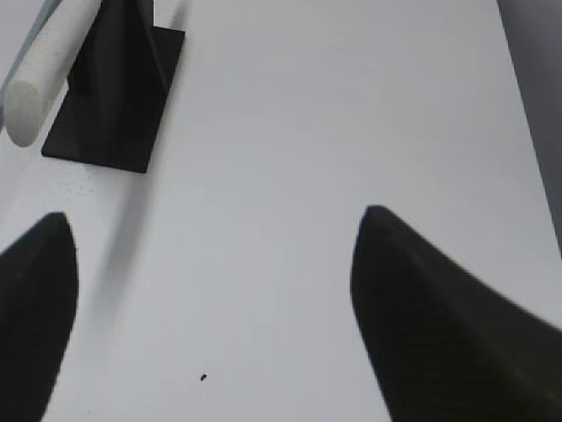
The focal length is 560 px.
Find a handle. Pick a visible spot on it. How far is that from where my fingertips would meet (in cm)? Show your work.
Where the fingertips would meet: at (219, 256), depth ≈ 12.1 cm
Handle: at (32, 91), depth ≈ 25.9 cm
Forward = object depth − fingertip depth = 25.9 − 12.1 = 13.8 cm
Right of the fingertips ≈ -8.7 cm
Down from the fingertips ≈ -4.7 cm
Total distance = √(forward² + right² + down²) = √(13.8² + (-8.7)² + (-4.7)²) = 17.0 cm
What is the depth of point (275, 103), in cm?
46.7
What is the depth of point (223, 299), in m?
0.358
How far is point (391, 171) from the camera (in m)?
0.436
